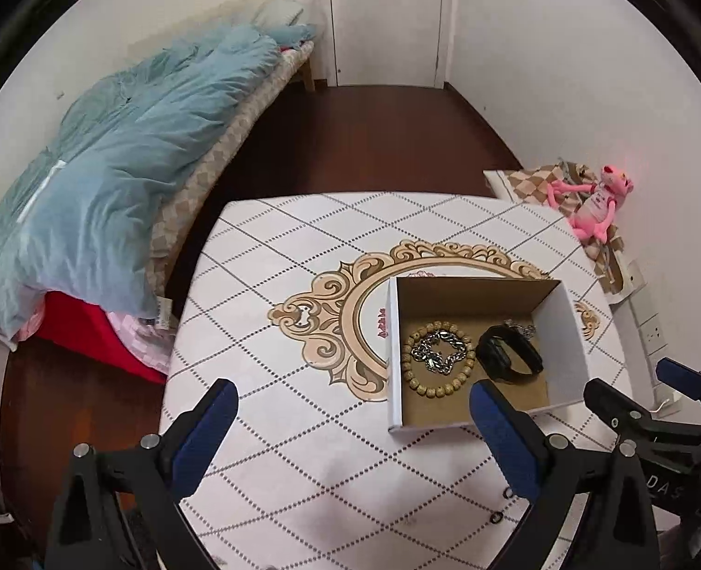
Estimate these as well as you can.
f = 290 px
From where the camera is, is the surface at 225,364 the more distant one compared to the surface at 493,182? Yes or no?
No.
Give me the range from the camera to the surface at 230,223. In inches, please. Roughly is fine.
Looks like 15 inches.
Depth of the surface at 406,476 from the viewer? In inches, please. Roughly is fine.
That's 8 inches.
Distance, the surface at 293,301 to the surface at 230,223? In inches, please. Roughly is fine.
I'd say 7 inches.
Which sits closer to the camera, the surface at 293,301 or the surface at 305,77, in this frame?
The surface at 293,301 is closest.
